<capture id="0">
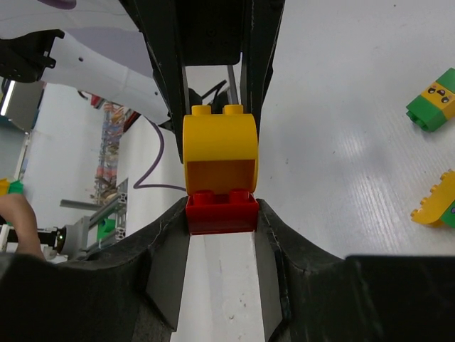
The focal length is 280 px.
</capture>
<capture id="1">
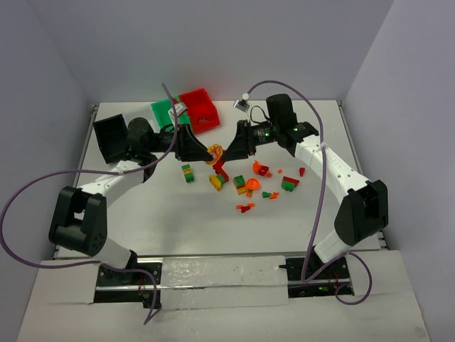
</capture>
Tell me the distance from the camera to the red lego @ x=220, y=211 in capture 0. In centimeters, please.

12.4 cm.

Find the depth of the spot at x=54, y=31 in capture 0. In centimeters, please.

37.3 cm.

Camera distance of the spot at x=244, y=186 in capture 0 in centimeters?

12.6 cm.

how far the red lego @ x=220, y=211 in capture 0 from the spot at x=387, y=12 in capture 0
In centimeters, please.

44.2 cm.

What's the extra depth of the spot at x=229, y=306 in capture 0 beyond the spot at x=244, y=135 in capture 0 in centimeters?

35.9 cm.

